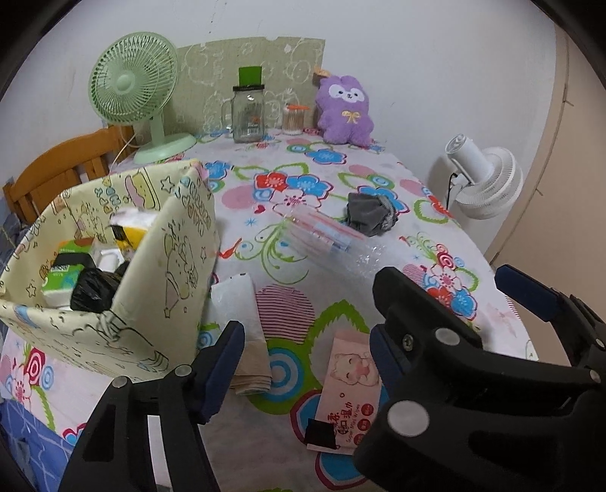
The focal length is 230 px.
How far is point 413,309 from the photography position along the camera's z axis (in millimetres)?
70

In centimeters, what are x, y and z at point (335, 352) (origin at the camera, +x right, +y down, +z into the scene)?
(2.1, 6.3, 15.9)

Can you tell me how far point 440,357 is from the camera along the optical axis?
4.4cm

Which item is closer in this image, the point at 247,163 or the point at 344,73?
the point at 247,163

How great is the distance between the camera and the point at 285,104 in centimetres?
53.3

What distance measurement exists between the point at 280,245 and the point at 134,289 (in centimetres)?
17.2

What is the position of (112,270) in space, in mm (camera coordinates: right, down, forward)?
(-188, 6, 170)

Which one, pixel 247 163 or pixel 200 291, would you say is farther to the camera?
pixel 247 163

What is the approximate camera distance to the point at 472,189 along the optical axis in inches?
22.63

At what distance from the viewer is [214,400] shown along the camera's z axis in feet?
0.228

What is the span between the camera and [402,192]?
13.81 inches

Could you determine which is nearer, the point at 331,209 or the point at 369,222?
the point at 369,222

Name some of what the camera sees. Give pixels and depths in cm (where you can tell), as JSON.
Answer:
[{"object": "fabric bin", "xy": [166, 265], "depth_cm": 10.9}, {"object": "folded cloth", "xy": [250, 333]}]

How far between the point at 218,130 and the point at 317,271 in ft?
1.897

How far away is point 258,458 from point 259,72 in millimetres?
605

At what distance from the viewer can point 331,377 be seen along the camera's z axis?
0.144 metres

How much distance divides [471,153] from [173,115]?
873mm

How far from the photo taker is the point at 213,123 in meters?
0.540
